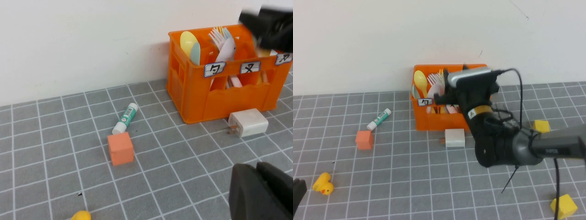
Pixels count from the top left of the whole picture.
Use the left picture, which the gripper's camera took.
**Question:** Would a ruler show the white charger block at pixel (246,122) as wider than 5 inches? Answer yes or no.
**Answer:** No

